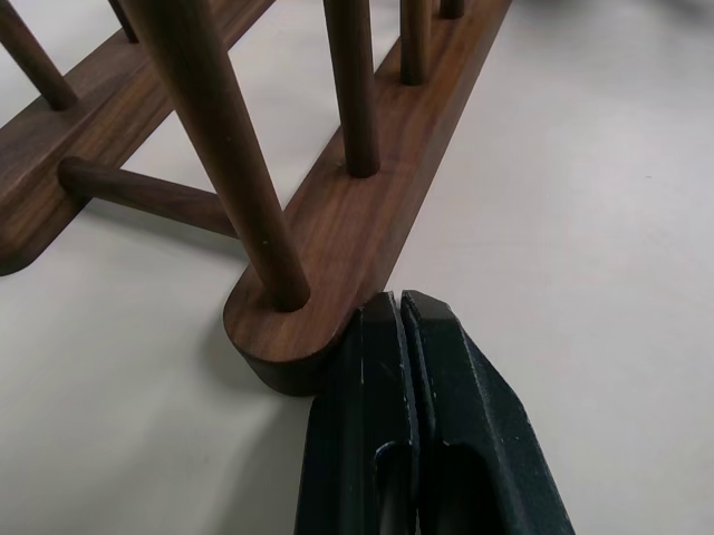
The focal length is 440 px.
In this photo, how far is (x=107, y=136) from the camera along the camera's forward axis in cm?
13.3

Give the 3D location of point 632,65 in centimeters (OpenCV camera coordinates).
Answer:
(9.3, -6.9, 14.7)

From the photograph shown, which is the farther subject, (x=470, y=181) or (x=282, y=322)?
(x=470, y=181)

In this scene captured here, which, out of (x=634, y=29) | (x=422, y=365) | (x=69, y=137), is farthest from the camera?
(x=634, y=29)

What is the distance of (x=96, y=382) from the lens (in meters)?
0.099

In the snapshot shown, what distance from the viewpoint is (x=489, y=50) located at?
0.511 ft

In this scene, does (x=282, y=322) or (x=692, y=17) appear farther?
(x=692, y=17)

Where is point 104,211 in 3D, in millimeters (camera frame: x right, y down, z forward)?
(-74, -17, 128)

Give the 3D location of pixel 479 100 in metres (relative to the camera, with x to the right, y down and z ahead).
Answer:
(0.040, -0.055, 0.144)

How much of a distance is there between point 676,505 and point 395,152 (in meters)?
0.089

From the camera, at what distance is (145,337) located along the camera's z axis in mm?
104

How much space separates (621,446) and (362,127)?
81mm

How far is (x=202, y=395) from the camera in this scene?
0.095 meters

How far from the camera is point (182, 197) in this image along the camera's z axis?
0.362 feet

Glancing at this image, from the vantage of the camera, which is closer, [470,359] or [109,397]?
[470,359]

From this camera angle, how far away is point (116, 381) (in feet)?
0.323

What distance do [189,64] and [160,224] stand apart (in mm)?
89

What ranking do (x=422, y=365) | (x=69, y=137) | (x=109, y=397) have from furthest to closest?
1. (x=69, y=137)
2. (x=109, y=397)
3. (x=422, y=365)

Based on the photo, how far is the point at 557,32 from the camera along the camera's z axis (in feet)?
0.530

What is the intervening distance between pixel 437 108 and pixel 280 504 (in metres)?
0.098

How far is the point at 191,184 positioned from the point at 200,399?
69 millimetres

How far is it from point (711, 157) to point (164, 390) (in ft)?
0.508

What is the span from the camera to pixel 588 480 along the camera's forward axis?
8.0cm
